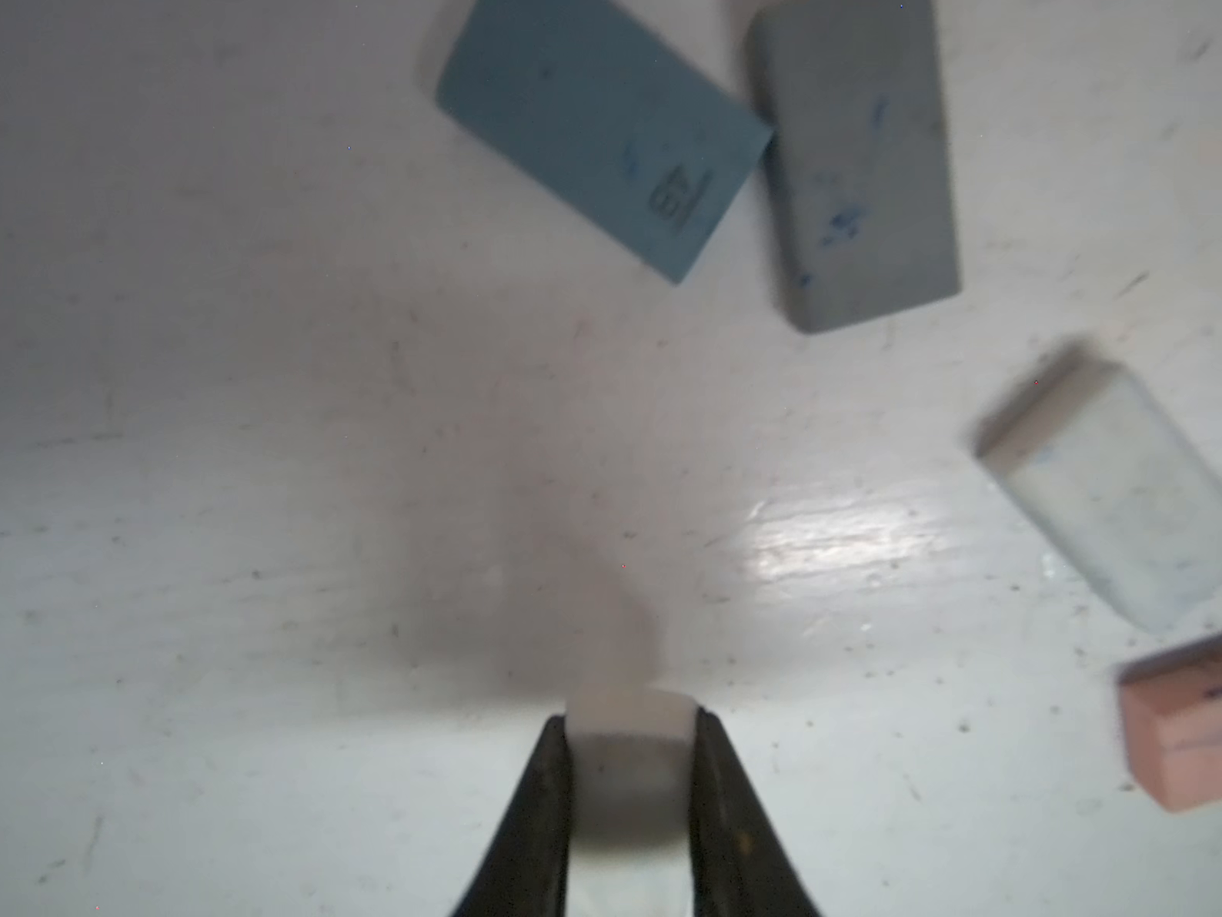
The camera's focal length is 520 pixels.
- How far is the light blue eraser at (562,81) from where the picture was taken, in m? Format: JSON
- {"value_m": 0.073}
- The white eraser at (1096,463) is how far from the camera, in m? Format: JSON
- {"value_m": 0.087}
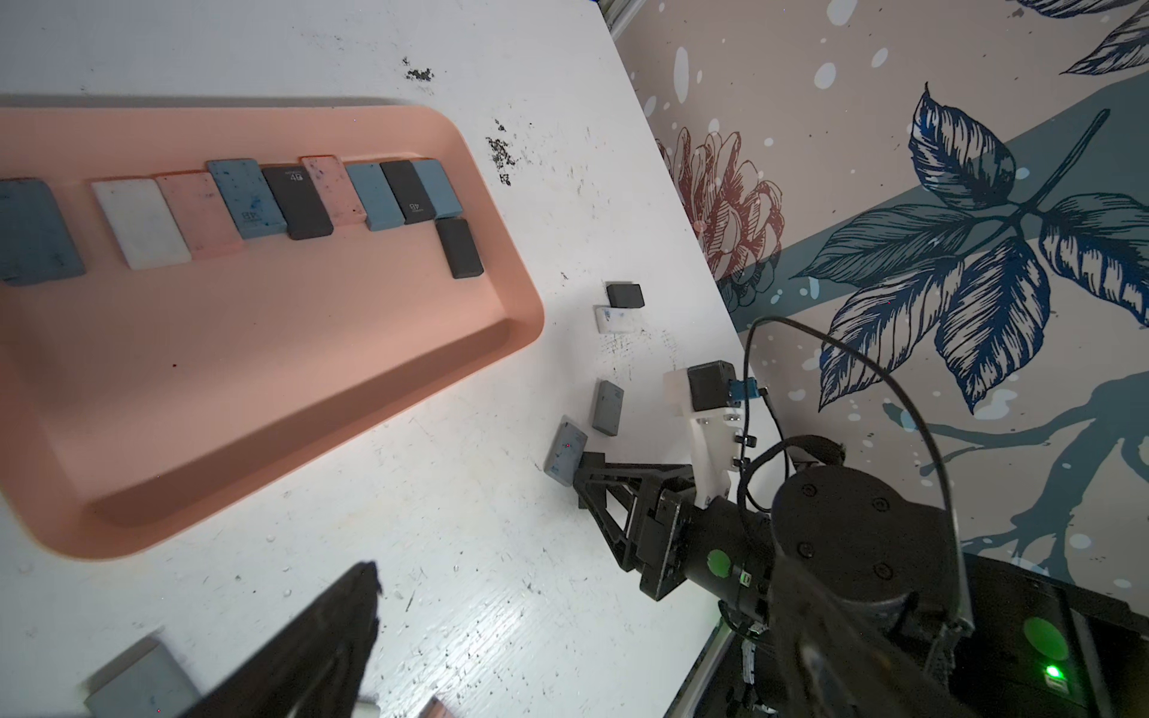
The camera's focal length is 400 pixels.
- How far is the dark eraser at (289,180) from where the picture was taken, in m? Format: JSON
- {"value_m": 0.260}
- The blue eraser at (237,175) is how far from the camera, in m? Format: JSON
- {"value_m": 0.243}
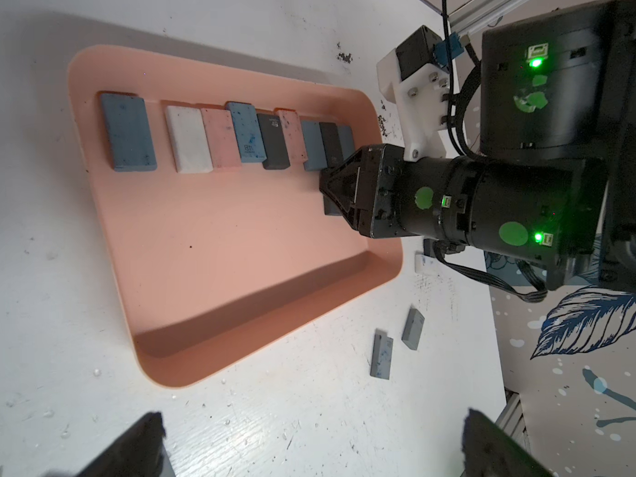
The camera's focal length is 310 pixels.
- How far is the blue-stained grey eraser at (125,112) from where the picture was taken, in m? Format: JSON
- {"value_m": 0.199}
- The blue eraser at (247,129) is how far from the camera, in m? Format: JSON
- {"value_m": 0.257}
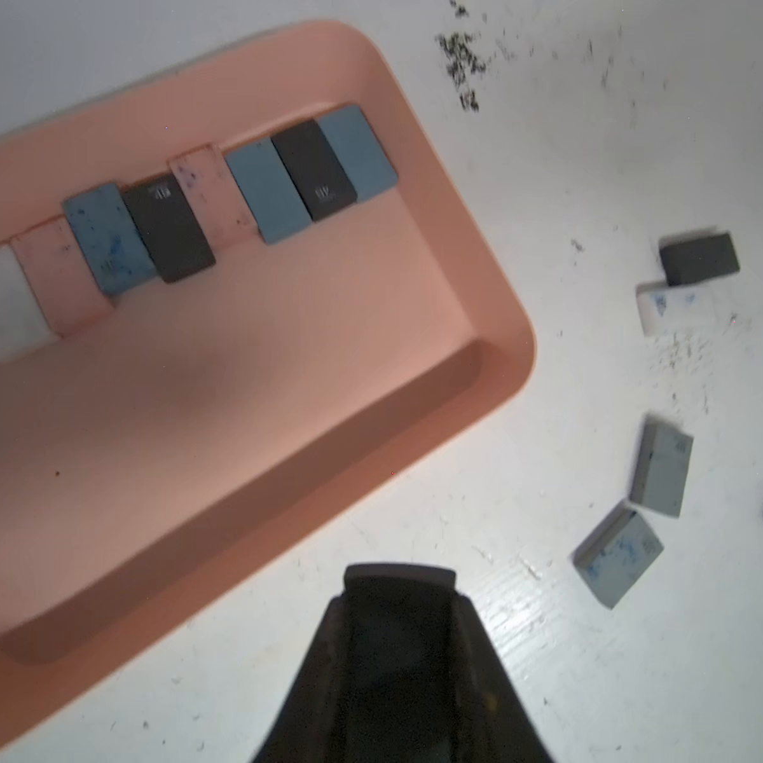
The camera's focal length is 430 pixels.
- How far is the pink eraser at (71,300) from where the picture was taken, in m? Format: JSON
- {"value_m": 0.190}
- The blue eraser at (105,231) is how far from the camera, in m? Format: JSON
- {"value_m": 0.195}
